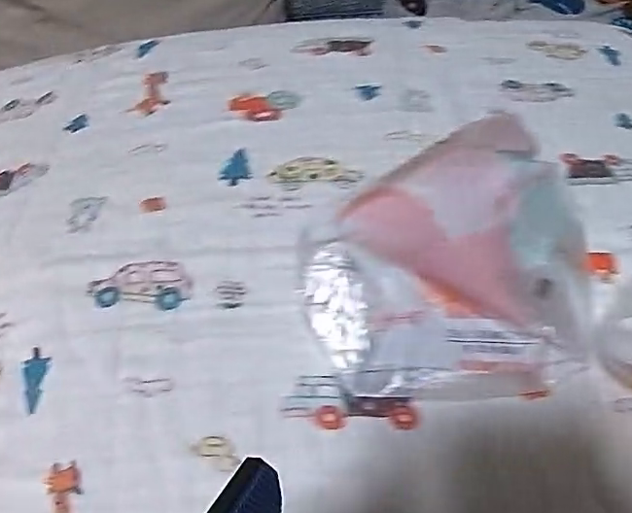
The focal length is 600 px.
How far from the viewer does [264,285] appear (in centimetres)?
28.1

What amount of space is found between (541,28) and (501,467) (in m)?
0.389

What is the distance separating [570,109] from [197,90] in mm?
254

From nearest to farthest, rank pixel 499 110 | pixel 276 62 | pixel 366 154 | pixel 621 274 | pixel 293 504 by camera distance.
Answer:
pixel 293 504 → pixel 621 274 → pixel 366 154 → pixel 499 110 → pixel 276 62

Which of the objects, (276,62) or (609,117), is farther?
(276,62)

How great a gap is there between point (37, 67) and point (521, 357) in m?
0.431

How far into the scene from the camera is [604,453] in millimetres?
213

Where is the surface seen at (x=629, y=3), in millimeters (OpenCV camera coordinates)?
(538, -481, 916)

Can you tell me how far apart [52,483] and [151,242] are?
0.131 meters

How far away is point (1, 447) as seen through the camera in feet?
0.764

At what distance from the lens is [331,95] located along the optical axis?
1.264 feet

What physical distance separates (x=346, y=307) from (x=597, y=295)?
126 millimetres

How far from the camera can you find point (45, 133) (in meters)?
0.378

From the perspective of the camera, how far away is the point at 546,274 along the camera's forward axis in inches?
9.84

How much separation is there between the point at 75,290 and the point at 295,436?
138 millimetres

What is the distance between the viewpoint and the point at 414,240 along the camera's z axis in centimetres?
23.5

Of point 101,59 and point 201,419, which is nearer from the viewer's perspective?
point 201,419

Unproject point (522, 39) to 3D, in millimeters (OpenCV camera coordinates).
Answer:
(158, -180, 443)

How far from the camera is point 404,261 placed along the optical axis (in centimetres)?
23.9

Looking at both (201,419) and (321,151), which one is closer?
(201,419)

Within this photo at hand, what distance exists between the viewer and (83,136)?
1.218ft

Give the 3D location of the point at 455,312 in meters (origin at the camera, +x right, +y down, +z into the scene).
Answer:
(0.056, 0.023, 0.238)

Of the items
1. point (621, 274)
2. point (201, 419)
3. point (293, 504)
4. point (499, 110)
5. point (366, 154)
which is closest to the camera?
point (293, 504)
